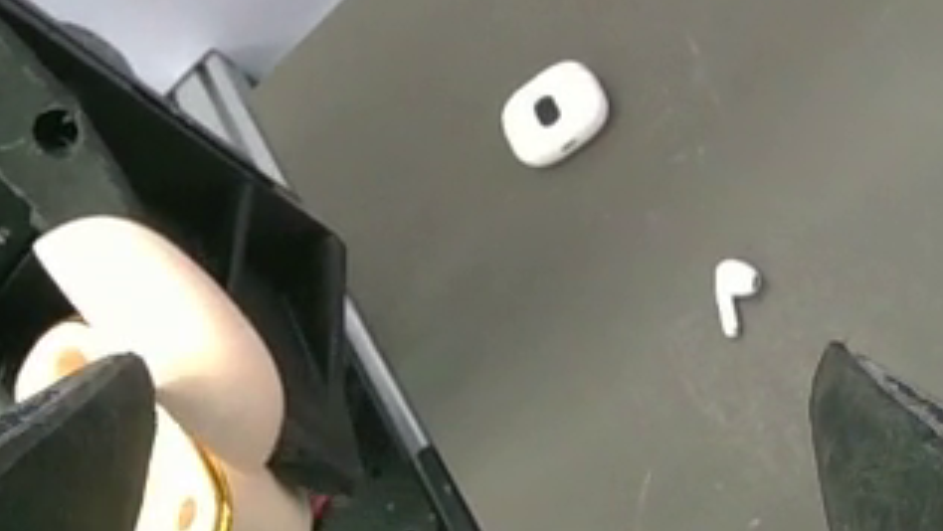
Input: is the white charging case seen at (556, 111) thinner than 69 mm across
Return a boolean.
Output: True
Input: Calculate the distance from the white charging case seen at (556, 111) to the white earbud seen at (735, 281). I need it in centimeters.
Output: 13.7 cm.
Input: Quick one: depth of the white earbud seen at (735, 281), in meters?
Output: 0.500 m.
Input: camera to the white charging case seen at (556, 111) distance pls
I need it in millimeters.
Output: 583 mm.
